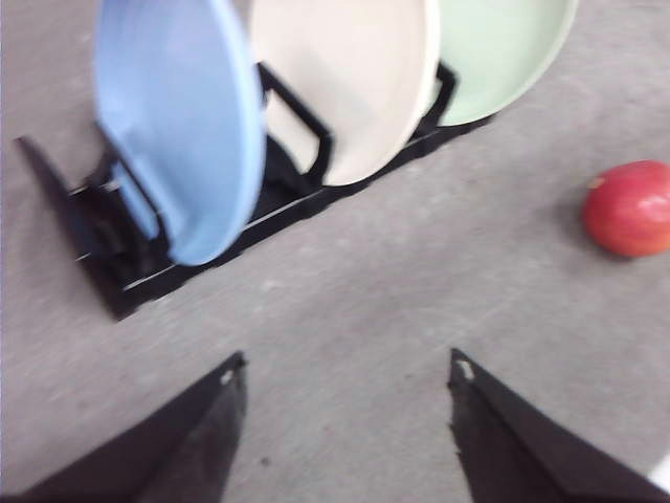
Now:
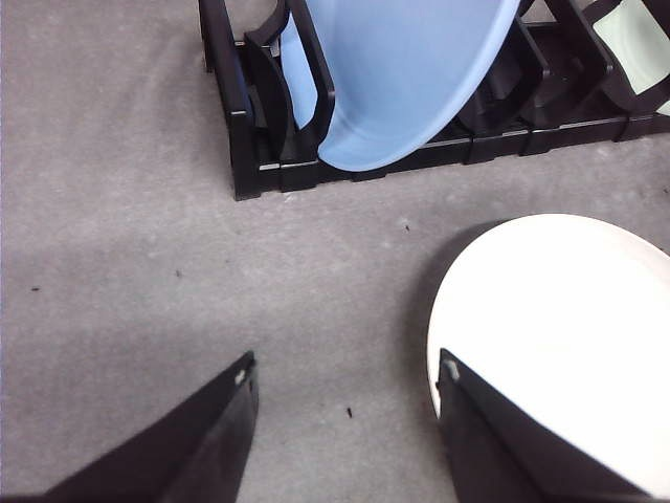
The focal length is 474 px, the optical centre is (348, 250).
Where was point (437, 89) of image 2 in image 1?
[232, 185]
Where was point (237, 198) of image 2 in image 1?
[117, 319]
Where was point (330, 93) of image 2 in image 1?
[159, 212]
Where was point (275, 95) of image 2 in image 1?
[123, 223]
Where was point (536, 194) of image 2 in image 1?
[370, 222]
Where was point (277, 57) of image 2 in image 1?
[116, 190]
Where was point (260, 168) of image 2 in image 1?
[124, 289]
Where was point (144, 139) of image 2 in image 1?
[19, 300]
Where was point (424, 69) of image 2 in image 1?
[223, 170]
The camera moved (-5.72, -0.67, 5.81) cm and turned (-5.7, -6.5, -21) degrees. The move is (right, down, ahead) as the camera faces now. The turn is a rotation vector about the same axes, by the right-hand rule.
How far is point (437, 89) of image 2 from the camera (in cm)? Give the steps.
In image 1: (232, 185)
Lens distortion: small
Corrected for the turn = (232, 185) rotated by (5.7, 6.5, 21) degrees = (324, 111)
Parallax in x = 324 - 437 = -113 px
Pixels from centre = 324 - 348 = -24 px
Depth = (focal length * move right - pixels from centre * move ahead) / parallax = (474 * (-5.72) - (-24) * 5.81) / (-113) = (-2711.28 - (-139.44)) / (-113) = -2571.84 / (-113) = 22.8 cm
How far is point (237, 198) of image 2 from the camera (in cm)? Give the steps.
In image 1: (117, 319)
Lens distortion: small
Corrected for the turn = (117, 319) rotated by (5.7, 6.5, 21) degrees = (179, 197)
Parallax in x = 179 - 237 = -58 px
Pixels from centre = 179 - 348 = -169 px
Depth = (focal length * move right - pixels from centre * move ahead) / parallax = (474 * (-5.72) - (-169) * 5.81) / (-58) = (-2711.28 - (-981.89)) / (-58) = -1729.39 / (-58) = 29.8 cm
